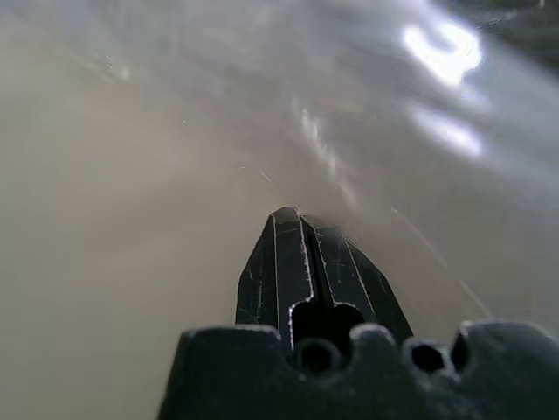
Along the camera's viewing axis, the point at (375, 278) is 3 inches out.
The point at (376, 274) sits 3 inches from the camera.
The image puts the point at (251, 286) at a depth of 3 inches.
